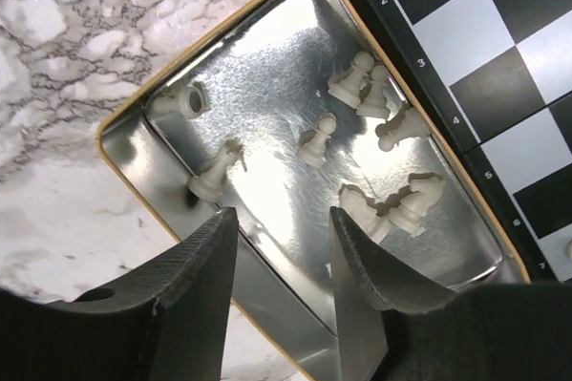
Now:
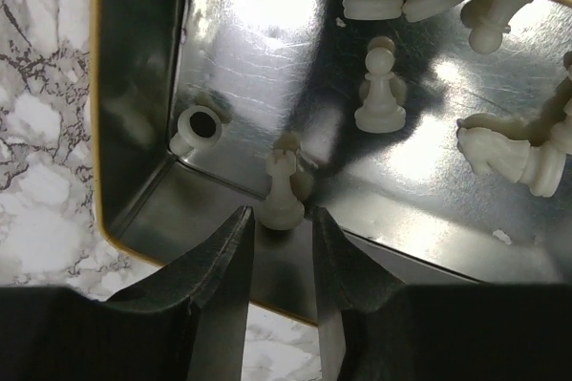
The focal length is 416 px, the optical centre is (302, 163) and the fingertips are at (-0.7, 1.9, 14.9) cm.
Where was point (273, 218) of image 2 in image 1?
[200, 188]
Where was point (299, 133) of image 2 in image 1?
[249, 142]
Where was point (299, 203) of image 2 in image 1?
[222, 188]
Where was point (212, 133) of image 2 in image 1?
[197, 110]
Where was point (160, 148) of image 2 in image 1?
[140, 100]
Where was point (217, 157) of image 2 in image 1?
[183, 128]
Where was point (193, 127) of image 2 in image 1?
[189, 100]
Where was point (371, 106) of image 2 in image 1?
[311, 147]
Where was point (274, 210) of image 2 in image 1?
[204, 184]
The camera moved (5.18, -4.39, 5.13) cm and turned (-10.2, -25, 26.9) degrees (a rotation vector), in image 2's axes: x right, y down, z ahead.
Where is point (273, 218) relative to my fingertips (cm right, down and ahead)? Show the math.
Match in image 1: (200, 188)
Lens distortion: small
Without the rotation = (200, 188) rotated by (10.2, 25, -26.9) degrees = (383, 116)
Parallax in x = 383 - 273 = 110 px
Pixels from centre = 383 - 302 = 81 px
Depth = (focal length * move right - pixels from centre * move ahead) / parallax = (416 * 5.18 - 81 * 5.13) / 110 = (2154.88 - 415.53) / 110 = 1739.35 / 110 = 15.8 cm
Right of the camera = (x - centre x) * depth / focal length = (273 - 302) * 15.8 / 416 = -1.1 cm
Down from the camera = (y - centre y) * depth / focal length = (218 - 163) * 15.8 / 416 = 2.1 cm
From the fingertips = (right, down, depth) - fingertips = (-1.1, 2.1, 15.8) - (-0.7, 1.9, 14.9) = (-0.4, 0.2, 0.9) cm
Between the fingers? yes
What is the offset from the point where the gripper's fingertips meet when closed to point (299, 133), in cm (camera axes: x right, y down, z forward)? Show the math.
Match in image 1: (249, 142)
Lens distortion: small
Without the rotation = (249, 142) rotated by (10.2, 25, -26.9) degrees = (407, 50)
Parallax in x = 407 - 299 = 108 px
Pixels from centre = 407 - 302 = 105 px
Depth = (focal length * move right - pixels from centre * move ahead) / parallax = (416 * 5.18 - 105 * 5.13) / 108 = (2154.88 - 538.65) / 108 = 1616.23 / 108 = 15.0 cm
Right of the camera = (x - centre x) * depth / focal length = (299 - 302) * 15.0 / 416 = -0.1 cm
Down from the camera = (y - centre y) * depth / focal length = (133 - 163) * 15.0 / 416 = -1.1 cm
From the fingertips = (right, down, depth) - fingertips = (-0.1, -1.1, 15.0) - (-0.7, 1.9, 14.9) = (0.6, -3.0, 0.1) cm
Between the fingers? no
